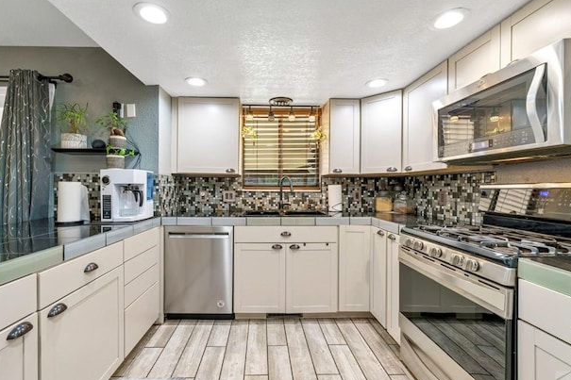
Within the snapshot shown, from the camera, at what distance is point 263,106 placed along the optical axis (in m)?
3.35

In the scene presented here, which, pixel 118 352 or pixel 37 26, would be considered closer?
pixel 118 352

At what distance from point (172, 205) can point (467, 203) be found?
265 cm

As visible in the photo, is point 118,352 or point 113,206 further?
point 113,206

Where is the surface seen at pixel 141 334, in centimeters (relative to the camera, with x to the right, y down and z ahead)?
(-103, 103, 212)

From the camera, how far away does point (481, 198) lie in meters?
2.01

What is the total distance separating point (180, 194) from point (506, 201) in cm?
288

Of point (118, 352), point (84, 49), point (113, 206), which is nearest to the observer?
point (118, 352)

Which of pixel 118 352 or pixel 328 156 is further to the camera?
pixel 328 156

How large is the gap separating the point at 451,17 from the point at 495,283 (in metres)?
1.36

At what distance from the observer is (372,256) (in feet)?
8.34

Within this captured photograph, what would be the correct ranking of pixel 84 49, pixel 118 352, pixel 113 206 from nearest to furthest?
1. pixel 118 352
2. pixel 113 206
3. pixel 84 49

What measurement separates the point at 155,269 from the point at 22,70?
186 centimetres

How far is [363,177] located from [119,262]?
8.01 ft

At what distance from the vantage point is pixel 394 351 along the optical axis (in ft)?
6.90

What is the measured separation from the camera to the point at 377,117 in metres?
2.83

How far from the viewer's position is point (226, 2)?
4.85 feet

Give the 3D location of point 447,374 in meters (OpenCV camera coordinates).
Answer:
(0.80, 0.92, 1.44)

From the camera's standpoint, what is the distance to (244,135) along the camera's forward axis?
3.28 meters

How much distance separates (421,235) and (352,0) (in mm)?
1333

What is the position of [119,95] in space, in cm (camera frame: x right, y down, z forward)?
(-145, -82, 263)

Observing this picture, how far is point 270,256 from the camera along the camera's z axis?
2596mm

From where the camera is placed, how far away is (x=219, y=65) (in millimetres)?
2220
